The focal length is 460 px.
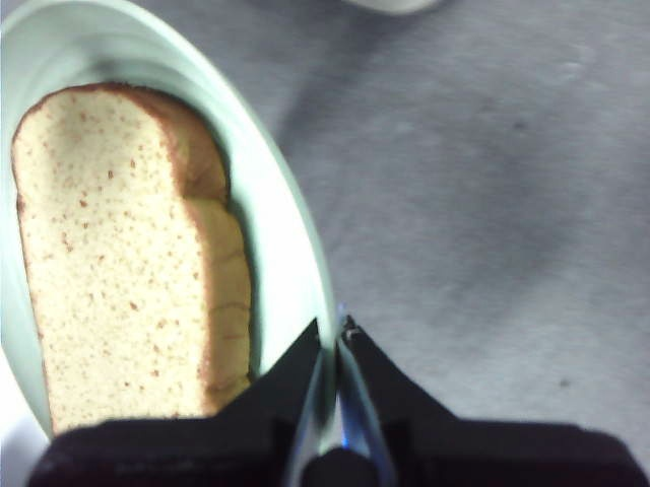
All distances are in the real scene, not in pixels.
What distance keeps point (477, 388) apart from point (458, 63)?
0.717ft

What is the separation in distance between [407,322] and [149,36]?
23.4cm

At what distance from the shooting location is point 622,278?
0.929 feet

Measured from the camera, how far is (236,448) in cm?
5.4

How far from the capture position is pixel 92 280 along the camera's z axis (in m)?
0.185

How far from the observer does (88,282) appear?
0.612 feet

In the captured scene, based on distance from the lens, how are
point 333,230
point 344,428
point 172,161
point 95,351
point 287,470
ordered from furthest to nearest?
point 333,230
point 95,351
point 172,161
point 344,428
point 287,470

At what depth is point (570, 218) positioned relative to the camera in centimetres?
29.2

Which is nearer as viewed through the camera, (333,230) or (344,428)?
(344,428)

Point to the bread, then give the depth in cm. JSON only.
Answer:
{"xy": [113, 255], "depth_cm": 17.7}

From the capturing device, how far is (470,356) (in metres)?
0.303

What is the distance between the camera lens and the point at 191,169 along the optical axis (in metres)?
0.157

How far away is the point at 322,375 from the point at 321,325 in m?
0.014

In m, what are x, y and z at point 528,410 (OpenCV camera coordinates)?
(0.124, 0.107, 0.293)

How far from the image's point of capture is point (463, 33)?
0.314 m

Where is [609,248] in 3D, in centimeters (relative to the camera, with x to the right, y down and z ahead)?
(17.2, 0.4, 28.6)

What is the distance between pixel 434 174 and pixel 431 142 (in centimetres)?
2.2

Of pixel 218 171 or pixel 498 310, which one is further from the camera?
pixel 498 310
